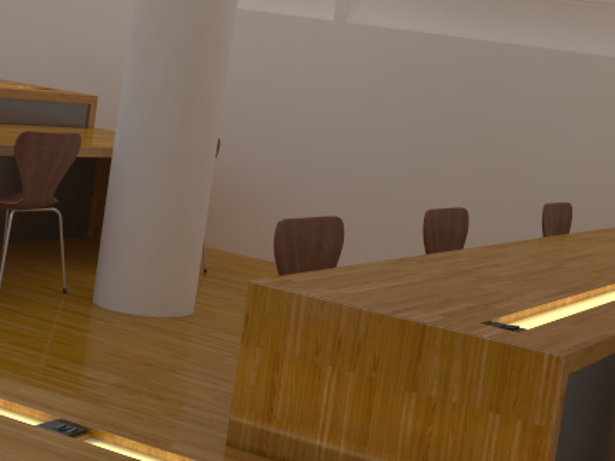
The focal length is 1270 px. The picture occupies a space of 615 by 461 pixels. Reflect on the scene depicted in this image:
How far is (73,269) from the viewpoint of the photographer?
6109 mm

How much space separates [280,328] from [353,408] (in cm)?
25

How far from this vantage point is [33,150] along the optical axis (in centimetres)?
518

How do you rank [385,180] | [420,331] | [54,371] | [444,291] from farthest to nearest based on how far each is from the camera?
[385,180] → [54,371] → [444,291] → [420,331]

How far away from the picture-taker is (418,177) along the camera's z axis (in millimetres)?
6683

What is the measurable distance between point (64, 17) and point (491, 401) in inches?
226

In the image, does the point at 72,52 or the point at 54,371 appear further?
the point at 72,52

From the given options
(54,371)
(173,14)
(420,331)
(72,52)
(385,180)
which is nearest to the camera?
(420,331)

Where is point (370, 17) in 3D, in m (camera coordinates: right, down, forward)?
(0.35, -1.19, 7.03)

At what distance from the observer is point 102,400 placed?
157 inches

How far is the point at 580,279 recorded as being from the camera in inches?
146

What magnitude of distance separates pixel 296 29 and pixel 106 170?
130cm

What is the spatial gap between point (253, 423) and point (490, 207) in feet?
12.4

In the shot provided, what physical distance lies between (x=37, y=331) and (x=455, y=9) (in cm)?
311

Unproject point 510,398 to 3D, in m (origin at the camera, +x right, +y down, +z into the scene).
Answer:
(0.42, 0.35, 2.61)

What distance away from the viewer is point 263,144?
715 centimetres

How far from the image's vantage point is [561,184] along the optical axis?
20.7 ft

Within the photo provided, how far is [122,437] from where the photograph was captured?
289cm

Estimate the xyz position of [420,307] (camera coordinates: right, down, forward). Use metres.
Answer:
(0.26, 0.17, 2.86)

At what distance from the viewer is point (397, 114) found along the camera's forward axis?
673cm

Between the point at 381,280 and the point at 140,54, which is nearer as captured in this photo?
the point at 381,280

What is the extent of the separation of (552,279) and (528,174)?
9.25 ft

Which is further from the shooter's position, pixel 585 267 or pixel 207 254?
pixel 207 254
